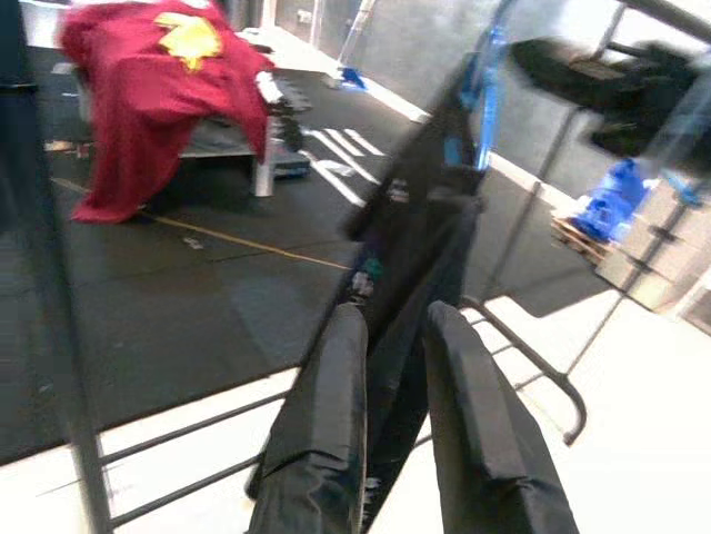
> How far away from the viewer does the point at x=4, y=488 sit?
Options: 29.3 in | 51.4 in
29.3 in
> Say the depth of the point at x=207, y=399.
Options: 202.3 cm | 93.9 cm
93.9 cm
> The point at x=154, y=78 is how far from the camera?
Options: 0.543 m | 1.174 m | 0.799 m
1.174 m
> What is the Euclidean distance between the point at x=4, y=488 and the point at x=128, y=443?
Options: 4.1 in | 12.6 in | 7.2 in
7.2 in
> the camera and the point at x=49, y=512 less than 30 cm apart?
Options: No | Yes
No
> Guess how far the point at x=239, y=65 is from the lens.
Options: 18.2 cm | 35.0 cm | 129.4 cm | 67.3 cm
129.4 cm
